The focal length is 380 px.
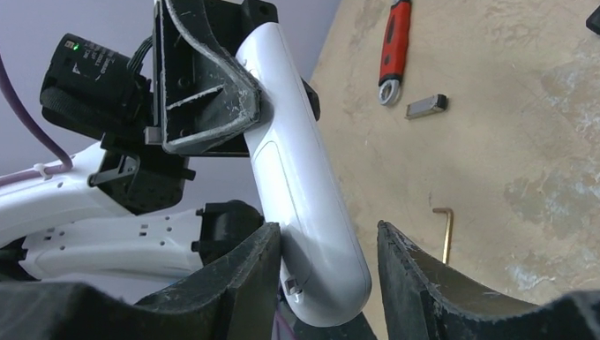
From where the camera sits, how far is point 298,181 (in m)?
0.150

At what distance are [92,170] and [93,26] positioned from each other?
0.375 metres

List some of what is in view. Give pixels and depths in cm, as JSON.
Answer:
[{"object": "red-handled wrench", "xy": [394, 34], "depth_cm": 43.8}]

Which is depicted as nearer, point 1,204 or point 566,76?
point 566,76

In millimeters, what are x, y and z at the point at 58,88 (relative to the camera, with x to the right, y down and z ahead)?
(-167, -57, 279)

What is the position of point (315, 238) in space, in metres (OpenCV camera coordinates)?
(0.006, 0.025, 0.140)

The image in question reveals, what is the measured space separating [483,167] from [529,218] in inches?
2.31

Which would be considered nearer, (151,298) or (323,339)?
(151,298)

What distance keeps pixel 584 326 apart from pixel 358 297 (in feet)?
0.357

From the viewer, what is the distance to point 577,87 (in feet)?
0.761

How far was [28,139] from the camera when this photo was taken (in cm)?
64.8

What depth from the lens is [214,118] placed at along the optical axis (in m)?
0.199

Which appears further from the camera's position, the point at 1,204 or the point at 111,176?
the point at 1,204

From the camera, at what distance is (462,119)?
32.3 centimetres

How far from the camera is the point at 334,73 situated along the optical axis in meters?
0.612

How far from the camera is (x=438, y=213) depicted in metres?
0.324

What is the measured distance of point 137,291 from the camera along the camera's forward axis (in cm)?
66.1

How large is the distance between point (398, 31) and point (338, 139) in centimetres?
17.2
